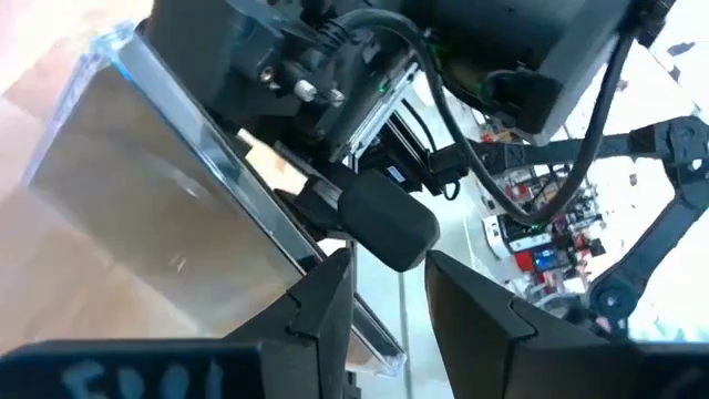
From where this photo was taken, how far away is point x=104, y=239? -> 0.177 m
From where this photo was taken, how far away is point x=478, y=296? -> 0.075 m
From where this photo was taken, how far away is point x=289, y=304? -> 0.071 m
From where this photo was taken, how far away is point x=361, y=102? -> 0.166 m
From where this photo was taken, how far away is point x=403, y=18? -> 0.146 m
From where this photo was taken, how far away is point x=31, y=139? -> 0.169 m
